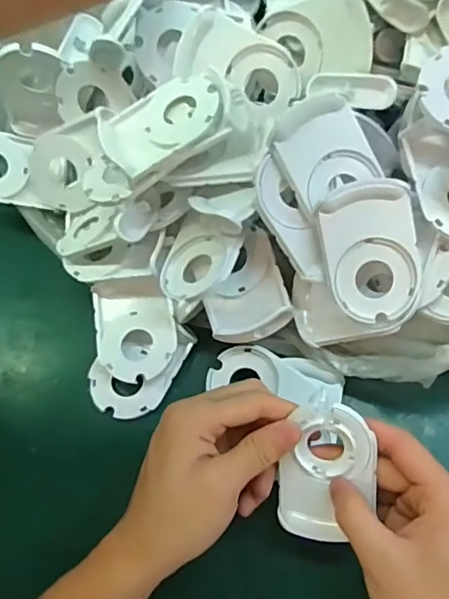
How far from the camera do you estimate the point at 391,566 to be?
25.7cm

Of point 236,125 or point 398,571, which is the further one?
point 236,125

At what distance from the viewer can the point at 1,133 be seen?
462 millimetres

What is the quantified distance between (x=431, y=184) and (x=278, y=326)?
134mm

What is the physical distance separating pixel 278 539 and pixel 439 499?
12.9 centimetres

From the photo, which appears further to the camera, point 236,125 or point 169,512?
point 236,125

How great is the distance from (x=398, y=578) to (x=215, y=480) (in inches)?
4.11

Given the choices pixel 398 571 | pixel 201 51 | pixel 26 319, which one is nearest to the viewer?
pixel 398 571

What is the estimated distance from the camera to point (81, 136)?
0.436m

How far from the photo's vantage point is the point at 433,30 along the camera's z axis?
369mm

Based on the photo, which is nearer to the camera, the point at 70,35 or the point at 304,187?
the point at 304,187

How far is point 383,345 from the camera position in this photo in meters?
0.370

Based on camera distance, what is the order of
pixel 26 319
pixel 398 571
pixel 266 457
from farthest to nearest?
pixel 26 319 > pixel 266 457 > pixel 398 571

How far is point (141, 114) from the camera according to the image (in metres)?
0.383

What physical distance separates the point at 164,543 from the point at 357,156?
25.3 cm

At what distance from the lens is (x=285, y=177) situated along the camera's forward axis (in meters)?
0.343

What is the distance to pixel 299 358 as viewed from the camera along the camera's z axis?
0.383 meters

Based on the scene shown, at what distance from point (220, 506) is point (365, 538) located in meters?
0.077

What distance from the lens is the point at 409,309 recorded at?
1.097 ft

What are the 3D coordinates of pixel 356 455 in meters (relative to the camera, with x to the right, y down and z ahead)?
(0.074, 0.088, 0.295)

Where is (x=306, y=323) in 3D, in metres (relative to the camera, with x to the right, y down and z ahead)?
(0.057, 0.017, 0.372)

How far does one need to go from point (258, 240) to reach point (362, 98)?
0.367 ft

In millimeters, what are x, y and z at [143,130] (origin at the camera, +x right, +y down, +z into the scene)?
(-51, -108, 376)
